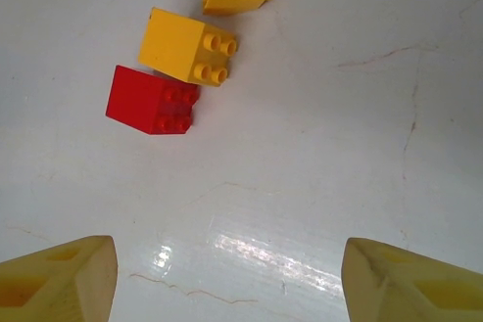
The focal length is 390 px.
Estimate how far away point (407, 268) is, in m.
0.07
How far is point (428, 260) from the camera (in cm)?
7.9
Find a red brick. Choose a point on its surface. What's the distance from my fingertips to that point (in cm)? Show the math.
Where the fingertips would meet: at (230, 255), depth ≈ 9.4 cm
Red brick: at (150, 102), depth ≈ 21.0 cm
Ahead = object depth − fingertip depth = 21.0 − 9.4 = 11.6 cm
Right of the fingertips ≈ -4.2 cm
Down from the fingertips ≈ -4.2 cm
Distance = √(ahead² + right² + down²) = √(11.6² + (-4.2)² + (-4.2)²) = 13.0 cm
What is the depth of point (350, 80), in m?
0.18
